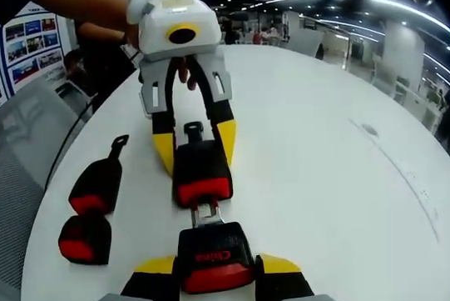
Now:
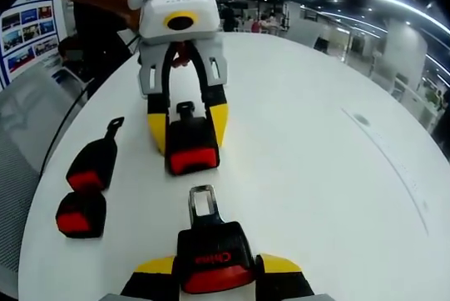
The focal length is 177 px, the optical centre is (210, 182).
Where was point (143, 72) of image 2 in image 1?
[145, 90]
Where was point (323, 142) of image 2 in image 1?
[334, 157]
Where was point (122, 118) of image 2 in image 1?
[127, 136]
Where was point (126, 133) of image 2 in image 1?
[131, 152]
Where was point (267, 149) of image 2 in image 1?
[279, 168]
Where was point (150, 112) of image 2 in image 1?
[155, 132]
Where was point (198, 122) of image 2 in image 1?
[207, 144]
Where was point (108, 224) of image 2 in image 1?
[113, 249]
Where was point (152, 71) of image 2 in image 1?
[155, 89]
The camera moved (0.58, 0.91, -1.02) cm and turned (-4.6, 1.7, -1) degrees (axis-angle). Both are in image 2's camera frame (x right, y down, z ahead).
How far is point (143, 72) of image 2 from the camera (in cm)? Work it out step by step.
Same point in image 1: (145, 90)
Lens distortion: too large to triangulate
Estimated depth ≈ 15.6 cm
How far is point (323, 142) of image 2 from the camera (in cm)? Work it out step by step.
Same point in image 1: (334, 157)
Lens distortion: too large to triangulate
Estimated depth ≈ 20.3 cm
